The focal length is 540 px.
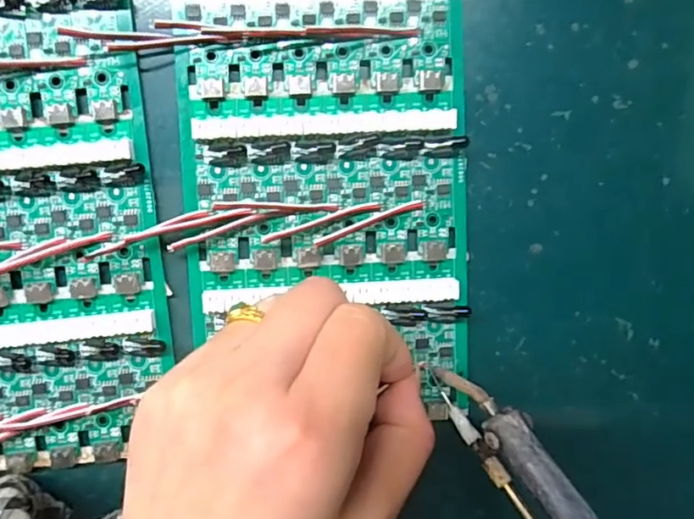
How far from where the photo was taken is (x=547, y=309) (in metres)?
0.225

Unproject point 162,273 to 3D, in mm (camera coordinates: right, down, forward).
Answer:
(-70, 5, 201)

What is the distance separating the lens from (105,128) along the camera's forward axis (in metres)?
0.193

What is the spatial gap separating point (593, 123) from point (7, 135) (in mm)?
221

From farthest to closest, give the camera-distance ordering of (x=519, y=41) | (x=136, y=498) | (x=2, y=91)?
(x=519, y=41), (x=2, y=91), (x=136, y=498)

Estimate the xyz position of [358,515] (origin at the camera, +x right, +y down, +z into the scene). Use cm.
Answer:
(0.3, 7.7, 16.6)

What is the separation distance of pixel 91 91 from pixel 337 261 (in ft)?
0.359

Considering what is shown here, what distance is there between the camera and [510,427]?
18.7 cm

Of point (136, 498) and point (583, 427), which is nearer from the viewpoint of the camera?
point (136, 498)

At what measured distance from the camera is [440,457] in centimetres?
23.3

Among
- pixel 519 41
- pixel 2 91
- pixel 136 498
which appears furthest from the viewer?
pixel 519 41

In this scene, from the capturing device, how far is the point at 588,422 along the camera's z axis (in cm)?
23.1

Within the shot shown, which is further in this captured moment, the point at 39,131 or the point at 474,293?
the point at 474,293

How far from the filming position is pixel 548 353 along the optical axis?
22.7 cm

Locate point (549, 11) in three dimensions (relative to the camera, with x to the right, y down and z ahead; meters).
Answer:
(0.076, -0.094, 0.212)

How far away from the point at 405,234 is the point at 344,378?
7.6cm

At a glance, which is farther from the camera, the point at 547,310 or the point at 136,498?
the point at 547,310

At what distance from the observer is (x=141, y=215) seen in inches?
7.74

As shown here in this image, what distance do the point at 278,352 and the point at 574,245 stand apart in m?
0.133

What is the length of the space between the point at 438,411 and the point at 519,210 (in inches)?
3.36

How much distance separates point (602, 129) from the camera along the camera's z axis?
0.220m

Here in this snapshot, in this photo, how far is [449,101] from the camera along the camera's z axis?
207mm

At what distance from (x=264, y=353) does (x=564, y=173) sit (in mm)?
139
